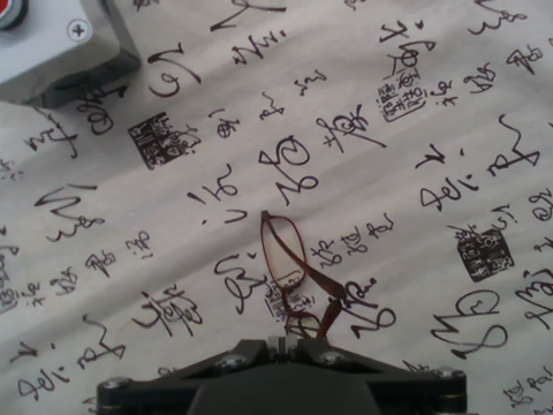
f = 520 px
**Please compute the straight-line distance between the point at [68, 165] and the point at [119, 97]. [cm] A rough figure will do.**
~6 cm

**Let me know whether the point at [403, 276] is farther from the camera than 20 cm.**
yes

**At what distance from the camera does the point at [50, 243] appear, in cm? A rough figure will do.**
~36 cm

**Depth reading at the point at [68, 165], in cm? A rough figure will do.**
~35 cm

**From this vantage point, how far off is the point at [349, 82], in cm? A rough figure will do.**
~34 cm

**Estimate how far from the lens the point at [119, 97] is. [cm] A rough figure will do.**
~35 cm

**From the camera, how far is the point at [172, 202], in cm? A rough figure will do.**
~35 cm

